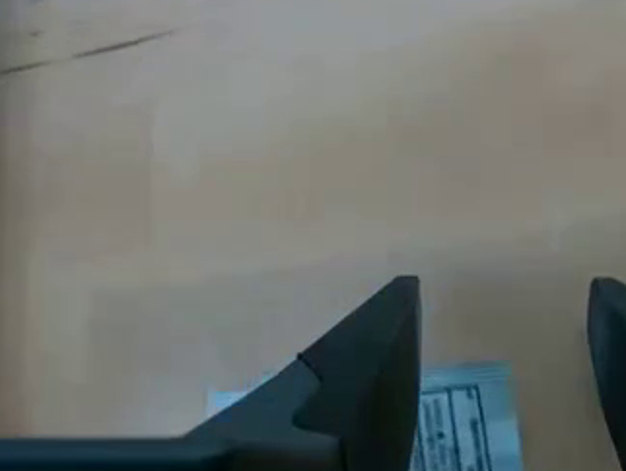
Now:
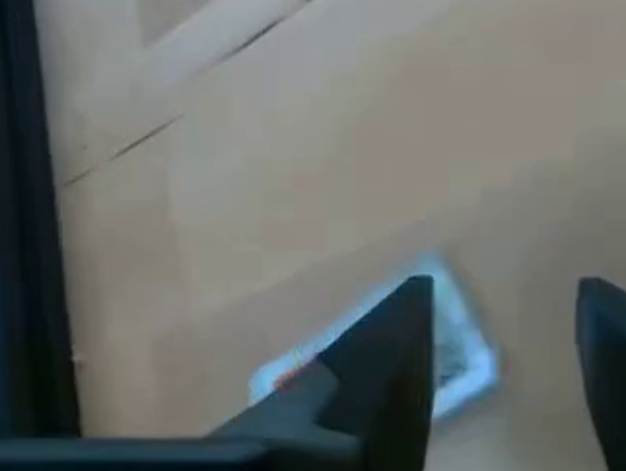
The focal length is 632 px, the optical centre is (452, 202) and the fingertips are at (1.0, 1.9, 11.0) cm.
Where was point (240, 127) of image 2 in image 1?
[259, 67]
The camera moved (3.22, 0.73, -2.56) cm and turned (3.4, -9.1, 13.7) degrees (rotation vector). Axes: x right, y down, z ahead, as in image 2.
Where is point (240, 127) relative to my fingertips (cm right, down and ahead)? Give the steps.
Match in image 1: (259, 67)
Lens distortion: small
Corrected for the turn = (259, 67) rotated by (-3.4, 9.1, -13.7) degrees = (344, 145)
Shift in x = 344 − 240 = 104 px
Pixels from centre = 344 − 452 = -108 px
Depth = (focal length × move right − pixels from centre × move ahead) / shift = (632 × 3.22 − (-108) × (-2.56)) / 104 = (2035.04 − 276.48) / 104 = 1758.56 / 104 = 16.9 cm
Right of the camera = (x − centre x) × depth / focal length = (240 − 452) × 16.9 / 632 = -5.7 cm
Down from the camera = (y − centre y) × depth / focal length = (127 − 202) × 16.9 / 632 = -2.0 cm
Offset = (right, down, depth) − fingertips = (-5.7, -2.0, 16.9) − (1.0, 1.9, 11.0) = (-6.7, -3.9, 5.9) cm
Would closing now pinch that exact spot? no
